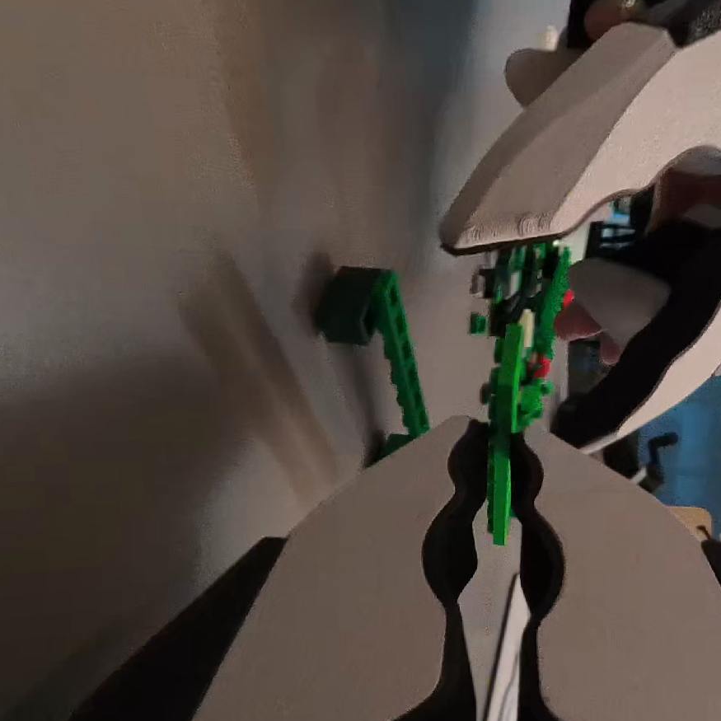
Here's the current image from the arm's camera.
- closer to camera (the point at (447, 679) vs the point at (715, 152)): point at (447, 679)
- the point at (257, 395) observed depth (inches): 5.1
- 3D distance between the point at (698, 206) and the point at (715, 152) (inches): 2.3
